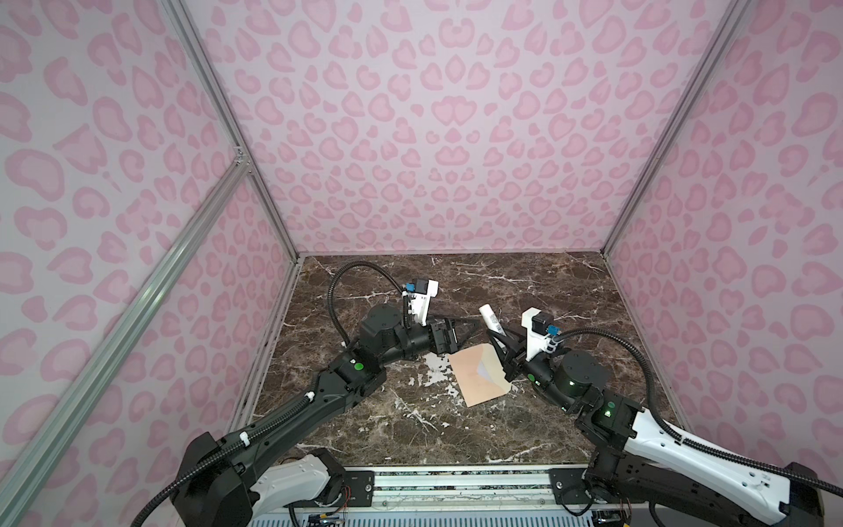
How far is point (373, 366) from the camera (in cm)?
59.1
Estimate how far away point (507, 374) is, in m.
0.62
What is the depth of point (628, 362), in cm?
94.8
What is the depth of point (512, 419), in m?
0.85
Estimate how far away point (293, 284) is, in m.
1.17
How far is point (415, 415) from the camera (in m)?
0.86
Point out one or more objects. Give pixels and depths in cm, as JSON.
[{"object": "aluminium frame diagonal bar", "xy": [228, 184], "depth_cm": 85.4}]
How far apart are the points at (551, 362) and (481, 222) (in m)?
0.67
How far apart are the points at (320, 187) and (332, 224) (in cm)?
15.0
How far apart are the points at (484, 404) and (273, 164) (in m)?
0.93
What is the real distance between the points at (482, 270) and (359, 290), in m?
0.44
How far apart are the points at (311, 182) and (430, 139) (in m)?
0.40
